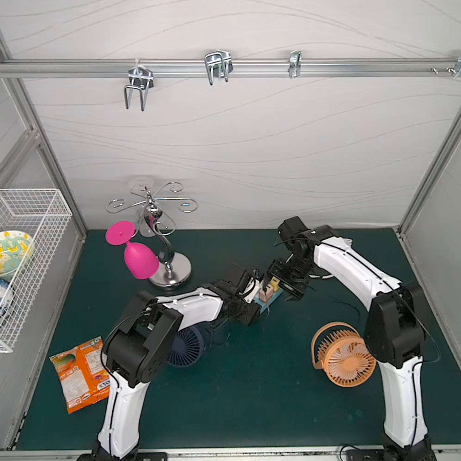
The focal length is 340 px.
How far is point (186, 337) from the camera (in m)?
0.849
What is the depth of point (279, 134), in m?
0.996
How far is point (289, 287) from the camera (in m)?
0.861
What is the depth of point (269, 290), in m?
0.985
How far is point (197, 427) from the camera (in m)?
0.811
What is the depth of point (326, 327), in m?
0.895
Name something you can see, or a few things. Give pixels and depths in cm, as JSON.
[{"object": "looped metal hook", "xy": [219, 64], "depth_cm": 78.2}, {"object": "small flat metal hook", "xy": [295, 65], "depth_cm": 80.3}, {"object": "double prong metal hook", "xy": [141, 78], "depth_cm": 80.3}, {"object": "chrome glass holder stand", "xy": [173, 269], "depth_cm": 111.9}, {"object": "magenta plastic wine glass", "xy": [141, 263], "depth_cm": 93.5}]
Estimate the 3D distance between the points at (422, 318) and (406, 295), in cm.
4.4
